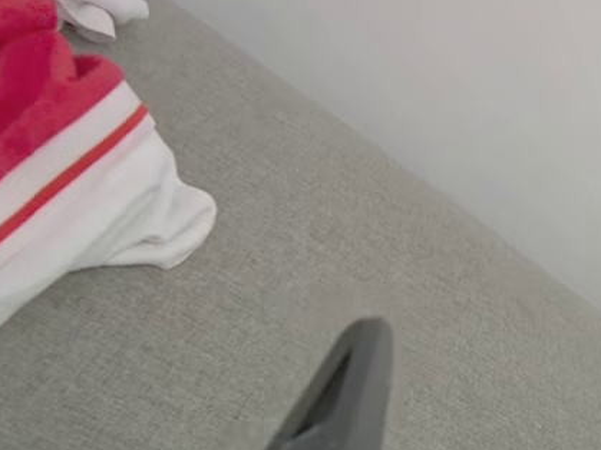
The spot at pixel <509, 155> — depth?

60.7 cm.

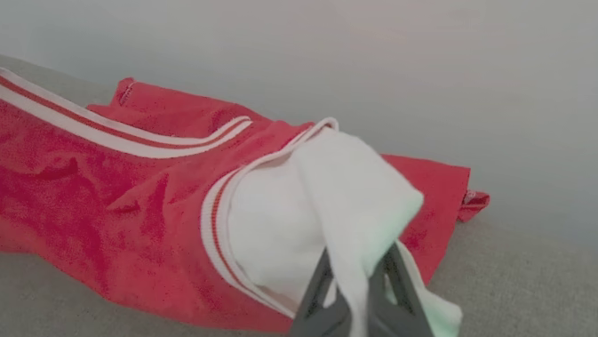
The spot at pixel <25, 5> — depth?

63.6 cm.

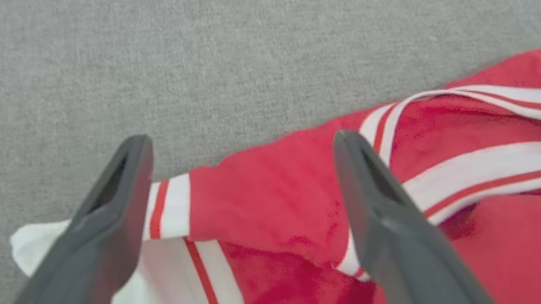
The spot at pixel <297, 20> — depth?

25.9 cm.

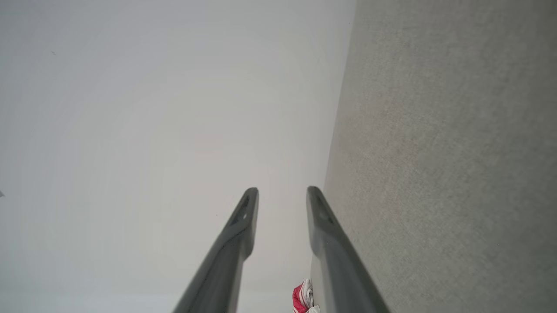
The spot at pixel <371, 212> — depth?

24.0 cm.

